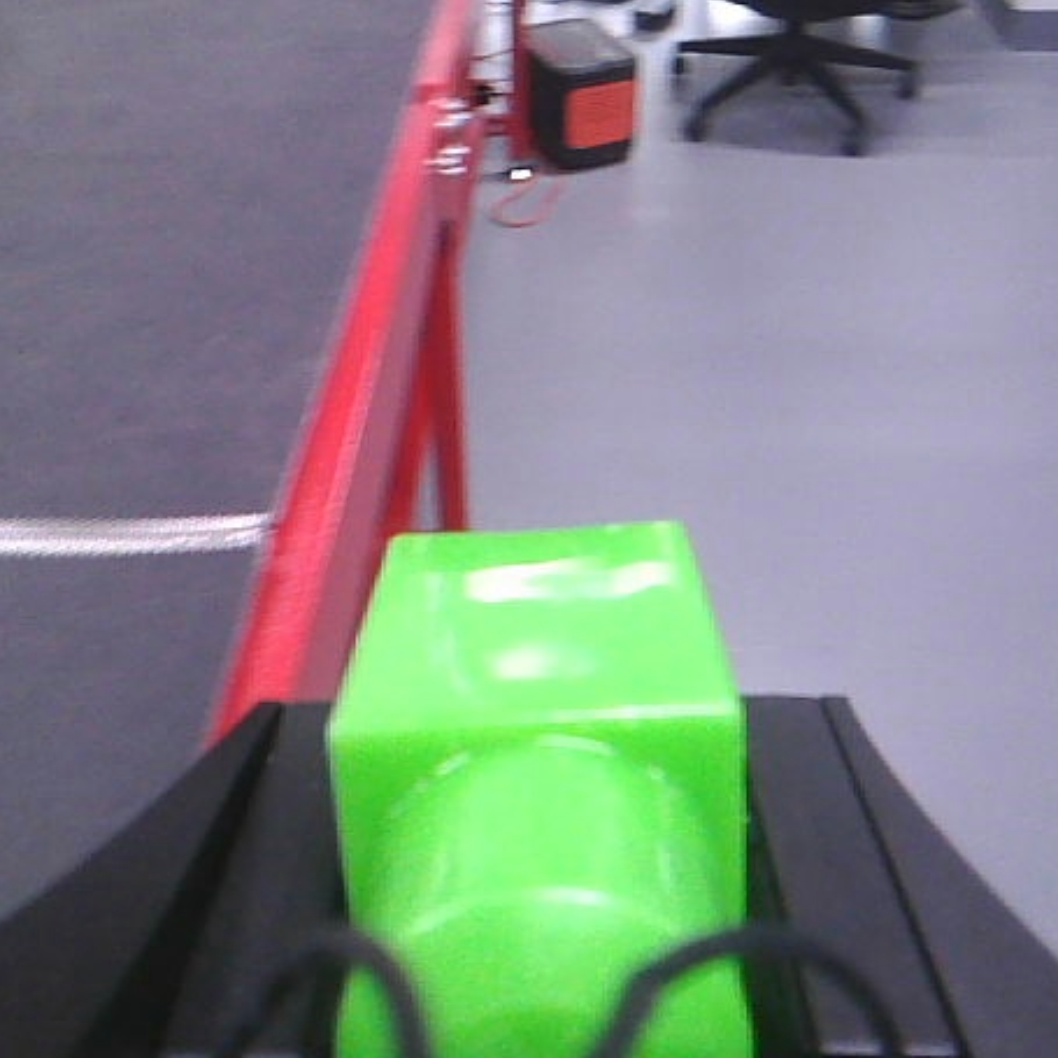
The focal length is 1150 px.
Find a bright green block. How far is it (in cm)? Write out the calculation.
Pixel: (540, 719)
Opposite edges: (338, 803), (742, 784)
Span in pixels = √((742 - 338)² + (803 - 784)²) = 404 px
Physical span ≈ 3.3 cm
Depth = focal length · physical span / span in pixels = 1150 · 3.3 / 404 = 9.4 cm
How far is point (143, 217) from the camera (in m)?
0.901
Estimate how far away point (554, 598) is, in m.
0.107
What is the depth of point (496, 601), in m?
0.107
